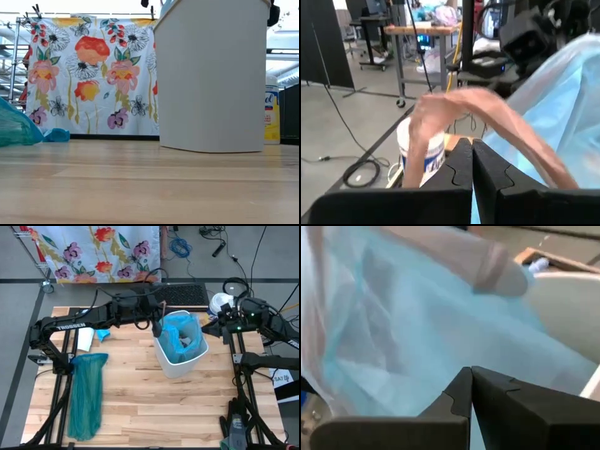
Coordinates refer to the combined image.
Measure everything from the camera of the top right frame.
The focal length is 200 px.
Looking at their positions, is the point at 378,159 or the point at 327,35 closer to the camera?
the point at 378,159

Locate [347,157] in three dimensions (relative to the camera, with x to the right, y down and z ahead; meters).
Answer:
(-0.964, 0.423, 1.896)

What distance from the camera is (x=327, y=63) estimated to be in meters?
3.175

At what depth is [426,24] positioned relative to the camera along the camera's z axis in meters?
2.294

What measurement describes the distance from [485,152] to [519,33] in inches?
7.16

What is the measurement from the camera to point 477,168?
84 mm

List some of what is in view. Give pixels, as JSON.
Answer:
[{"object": "bag", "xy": [579, 106]}, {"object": "stretched band", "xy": [517, 124]}]

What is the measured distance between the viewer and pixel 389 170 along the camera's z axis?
66.77 inches

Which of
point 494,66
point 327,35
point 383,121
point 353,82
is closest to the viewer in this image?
point 494,66

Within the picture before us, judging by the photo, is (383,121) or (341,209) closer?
(341,209)

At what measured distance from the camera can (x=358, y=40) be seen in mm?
4460

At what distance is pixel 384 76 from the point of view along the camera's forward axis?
3718 millimetres

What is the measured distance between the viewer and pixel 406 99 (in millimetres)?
2891

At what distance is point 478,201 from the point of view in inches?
3.32

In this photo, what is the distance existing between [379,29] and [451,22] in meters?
2.100

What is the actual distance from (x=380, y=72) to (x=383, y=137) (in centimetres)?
217.1

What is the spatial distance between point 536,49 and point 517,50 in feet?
0.077

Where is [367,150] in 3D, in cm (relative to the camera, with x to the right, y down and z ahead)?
(-79.5, 37.0, 195.5)
